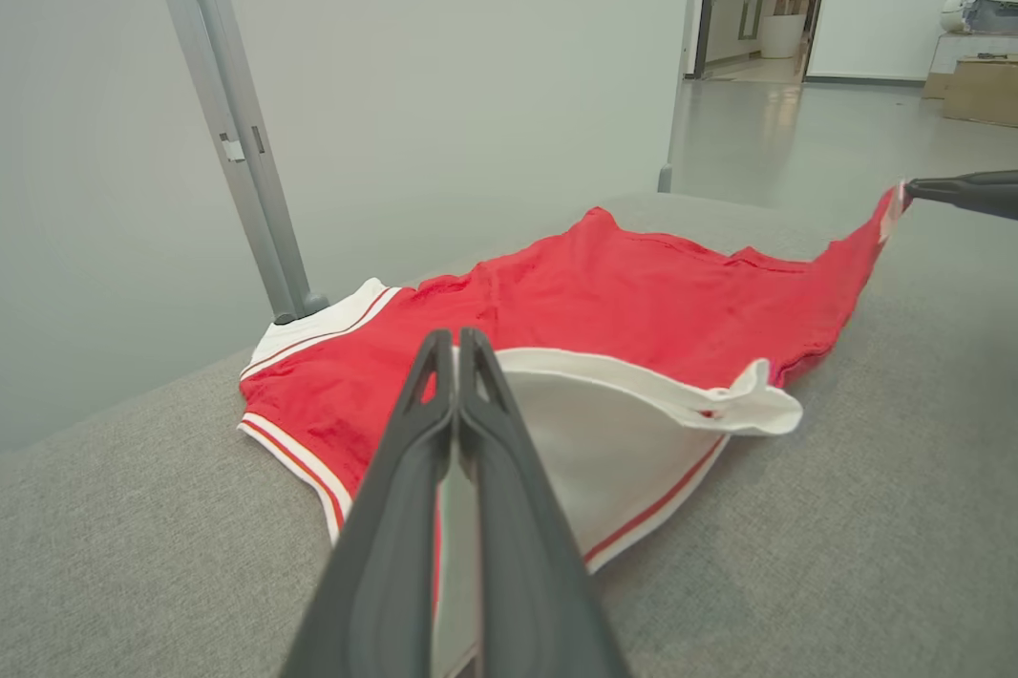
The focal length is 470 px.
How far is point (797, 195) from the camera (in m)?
1.744
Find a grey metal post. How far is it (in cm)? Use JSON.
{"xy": [203, 15], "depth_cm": 53.6}
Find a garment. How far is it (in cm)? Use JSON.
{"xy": [653, 332], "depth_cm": 34.1}
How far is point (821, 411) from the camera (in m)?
0.273
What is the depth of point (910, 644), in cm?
17.6
